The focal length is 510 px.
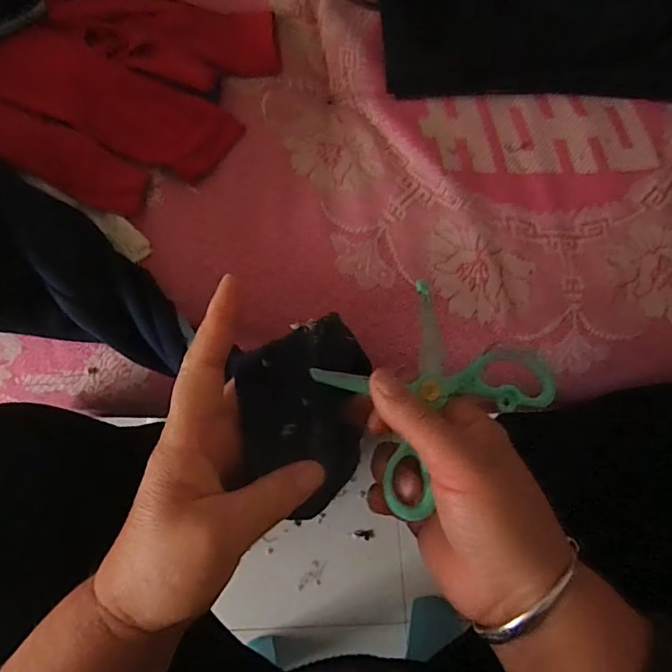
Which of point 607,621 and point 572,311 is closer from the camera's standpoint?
point 607,621

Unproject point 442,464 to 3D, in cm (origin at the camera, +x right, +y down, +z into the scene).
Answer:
(4.8, 5.8, 23.2)

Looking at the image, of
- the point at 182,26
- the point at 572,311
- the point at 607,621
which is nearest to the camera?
the point at 607,621

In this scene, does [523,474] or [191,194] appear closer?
[523,474]

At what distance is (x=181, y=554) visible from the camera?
21.4 cm

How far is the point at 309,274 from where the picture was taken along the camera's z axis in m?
0.465

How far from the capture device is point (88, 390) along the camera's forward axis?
0.473m

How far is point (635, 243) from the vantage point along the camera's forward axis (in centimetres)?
45.6

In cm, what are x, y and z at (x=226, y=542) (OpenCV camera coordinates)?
(-4.7, 8.8, 21.8)

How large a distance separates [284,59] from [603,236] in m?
0.364

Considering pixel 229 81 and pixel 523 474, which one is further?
pixel 229 81

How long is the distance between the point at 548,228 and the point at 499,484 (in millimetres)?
318

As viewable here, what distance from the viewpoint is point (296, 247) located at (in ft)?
1.536

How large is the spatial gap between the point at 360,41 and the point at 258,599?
2.332ft

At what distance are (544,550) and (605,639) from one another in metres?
0.043

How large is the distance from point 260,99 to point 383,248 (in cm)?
20.5

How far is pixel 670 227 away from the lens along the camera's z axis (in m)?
0.459

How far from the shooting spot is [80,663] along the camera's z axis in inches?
8.53

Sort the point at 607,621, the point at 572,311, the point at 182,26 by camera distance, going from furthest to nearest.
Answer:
the point at 182,26 → the point at 572,311 → the point at 607,621

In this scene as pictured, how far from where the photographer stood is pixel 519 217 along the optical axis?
1.543 ft

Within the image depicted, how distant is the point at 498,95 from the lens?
1.699ft

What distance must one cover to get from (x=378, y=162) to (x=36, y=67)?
318 mm

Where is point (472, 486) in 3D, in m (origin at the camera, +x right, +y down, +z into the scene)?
(0.060, 0.066, 0.225)
